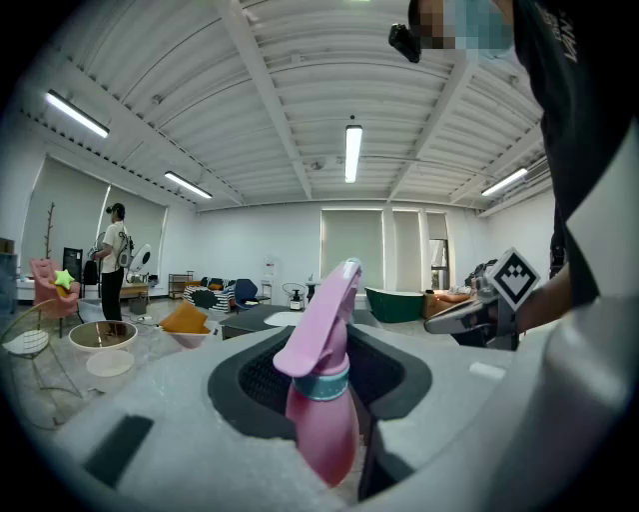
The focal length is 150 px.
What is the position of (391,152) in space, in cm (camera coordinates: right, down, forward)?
(120.3, -169.2, 210.1)

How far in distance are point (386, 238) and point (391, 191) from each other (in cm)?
113.2

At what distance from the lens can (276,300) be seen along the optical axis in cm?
354.1

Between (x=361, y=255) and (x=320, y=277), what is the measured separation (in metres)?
1.130

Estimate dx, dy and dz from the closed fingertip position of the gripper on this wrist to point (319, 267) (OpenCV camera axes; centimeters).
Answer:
(-0.6, 27.9, 347.4)

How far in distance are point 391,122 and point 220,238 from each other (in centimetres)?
476.8

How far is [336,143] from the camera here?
2026 mm

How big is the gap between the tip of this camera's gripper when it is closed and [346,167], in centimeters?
251.3

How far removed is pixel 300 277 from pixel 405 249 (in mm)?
2728

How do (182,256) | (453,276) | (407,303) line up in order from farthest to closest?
(182,256), (453,276), (407,303)

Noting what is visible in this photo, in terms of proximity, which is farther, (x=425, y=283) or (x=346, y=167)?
(x=425, y=283)

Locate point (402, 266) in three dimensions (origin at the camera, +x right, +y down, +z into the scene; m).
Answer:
(2.054, 0.319, 3.447)

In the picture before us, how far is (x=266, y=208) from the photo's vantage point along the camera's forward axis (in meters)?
3.921

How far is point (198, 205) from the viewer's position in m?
4.018

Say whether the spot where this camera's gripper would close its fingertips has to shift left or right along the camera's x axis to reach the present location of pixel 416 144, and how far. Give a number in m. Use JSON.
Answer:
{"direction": "right", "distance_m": 1.480}

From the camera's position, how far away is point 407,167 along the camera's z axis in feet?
7.301

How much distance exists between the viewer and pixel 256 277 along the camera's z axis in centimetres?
368.5

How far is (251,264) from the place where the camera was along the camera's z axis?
12.304 feet

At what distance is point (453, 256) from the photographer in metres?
3.197

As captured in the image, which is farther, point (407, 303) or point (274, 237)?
point (274, 237)

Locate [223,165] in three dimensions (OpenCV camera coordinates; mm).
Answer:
(-1891, -1725, 2401)

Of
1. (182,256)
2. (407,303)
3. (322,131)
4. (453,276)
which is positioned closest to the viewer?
(322,131)

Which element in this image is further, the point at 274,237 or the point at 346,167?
the point at 274,237

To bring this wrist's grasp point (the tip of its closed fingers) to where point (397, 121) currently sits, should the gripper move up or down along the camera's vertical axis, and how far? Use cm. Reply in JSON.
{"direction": "up", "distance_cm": 181.4}

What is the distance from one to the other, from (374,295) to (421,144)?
277.5 centimetres

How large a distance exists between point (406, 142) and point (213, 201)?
5095 millimetres

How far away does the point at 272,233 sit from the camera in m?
3.800
